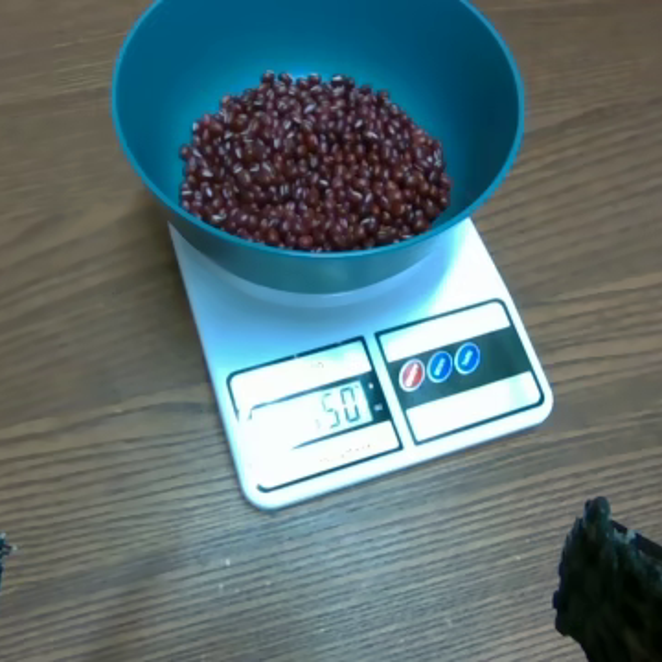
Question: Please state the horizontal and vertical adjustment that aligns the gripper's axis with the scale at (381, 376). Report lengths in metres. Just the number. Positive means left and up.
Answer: [-0.043, -0.069]

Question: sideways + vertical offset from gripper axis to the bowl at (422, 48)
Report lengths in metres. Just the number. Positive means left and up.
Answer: [-0.064, 0.069]

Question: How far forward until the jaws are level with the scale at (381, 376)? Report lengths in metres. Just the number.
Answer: 0.171

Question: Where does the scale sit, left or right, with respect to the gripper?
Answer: right

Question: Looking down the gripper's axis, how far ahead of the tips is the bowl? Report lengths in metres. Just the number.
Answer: 0.251

